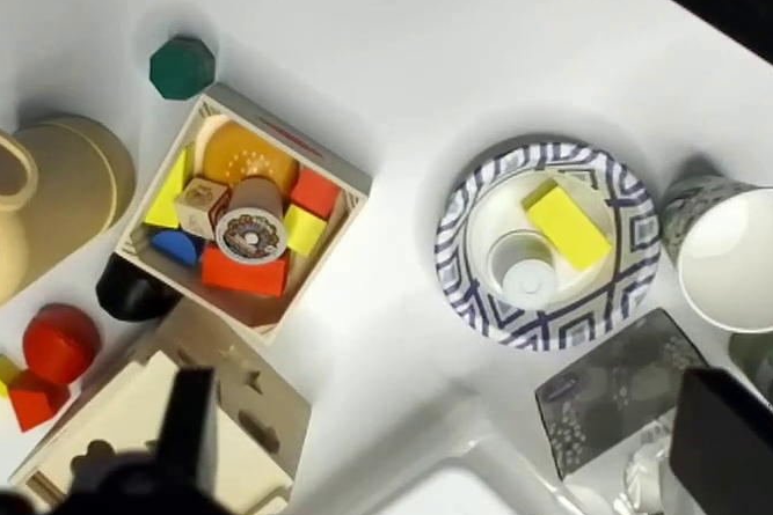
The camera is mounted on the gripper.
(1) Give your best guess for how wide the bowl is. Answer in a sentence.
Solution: Side to side, the width of the bowl is about 15.2 cm.
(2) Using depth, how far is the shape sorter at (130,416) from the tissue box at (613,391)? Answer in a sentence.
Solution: The distance of the shape sorter from the tissue box is about 33.2 cm.
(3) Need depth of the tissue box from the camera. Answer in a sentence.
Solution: The tissue box is at a depth of 59.3 cm.
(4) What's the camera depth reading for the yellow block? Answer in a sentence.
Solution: The distance between the camera and the yellow block comes out to 58.0 cm.
